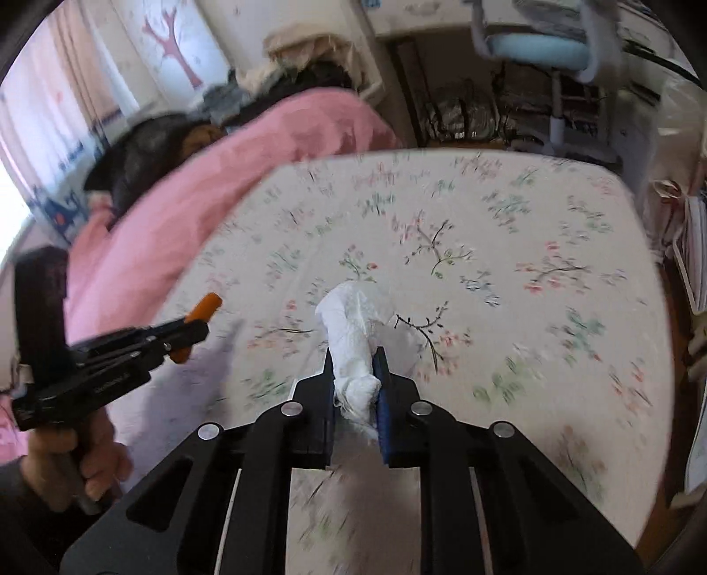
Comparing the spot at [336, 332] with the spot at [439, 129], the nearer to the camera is the spot at [336, 332].
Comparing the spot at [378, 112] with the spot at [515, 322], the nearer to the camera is the spot at [515, 322].
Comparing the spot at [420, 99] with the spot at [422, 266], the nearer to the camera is the spot at [422, 266].
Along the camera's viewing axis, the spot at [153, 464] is 15 cm out.
